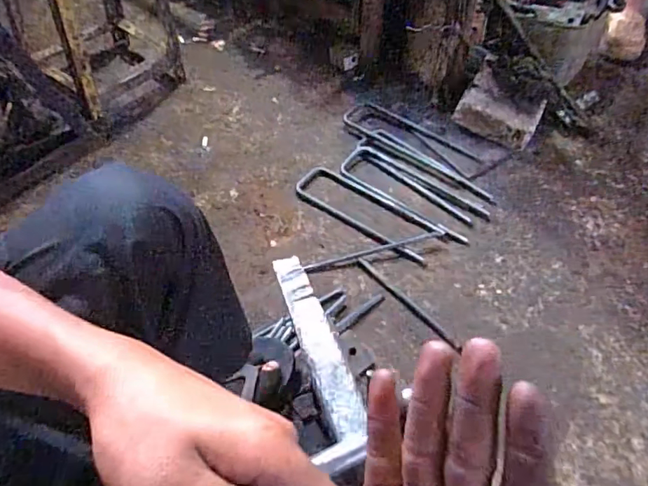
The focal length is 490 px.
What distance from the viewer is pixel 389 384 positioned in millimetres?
227

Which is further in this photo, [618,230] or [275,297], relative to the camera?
[618,230]

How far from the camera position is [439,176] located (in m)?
1.236

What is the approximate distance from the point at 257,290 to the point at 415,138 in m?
0.616

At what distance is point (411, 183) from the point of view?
1.219 m

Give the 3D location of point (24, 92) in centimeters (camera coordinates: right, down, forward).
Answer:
(-76.6, -38.4, 125.3)

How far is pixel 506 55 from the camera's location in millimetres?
1360

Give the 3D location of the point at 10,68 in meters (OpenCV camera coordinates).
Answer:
(-0.784, -0.436, 1.229)

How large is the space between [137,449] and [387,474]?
113mm

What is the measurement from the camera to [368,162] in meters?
1.256

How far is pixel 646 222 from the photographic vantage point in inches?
46.22

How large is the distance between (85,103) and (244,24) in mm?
612

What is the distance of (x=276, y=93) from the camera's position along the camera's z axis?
1477 millimetres

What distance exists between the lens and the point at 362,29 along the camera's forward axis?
1.482m

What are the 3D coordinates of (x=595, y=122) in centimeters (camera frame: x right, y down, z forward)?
(73.5, -32.8, 133.0)

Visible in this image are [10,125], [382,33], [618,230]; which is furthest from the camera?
[382,33]

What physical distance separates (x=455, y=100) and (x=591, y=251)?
509 mm

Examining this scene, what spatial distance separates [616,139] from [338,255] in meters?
0.849

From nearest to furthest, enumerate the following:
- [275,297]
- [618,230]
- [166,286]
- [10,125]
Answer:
[166,286], [275,297], [618,230], [10,125]

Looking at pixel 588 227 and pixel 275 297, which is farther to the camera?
pixel 588 227

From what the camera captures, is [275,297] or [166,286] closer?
[166,286]

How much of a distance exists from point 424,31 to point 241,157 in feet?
1.934

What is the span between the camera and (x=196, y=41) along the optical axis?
5.397 feet
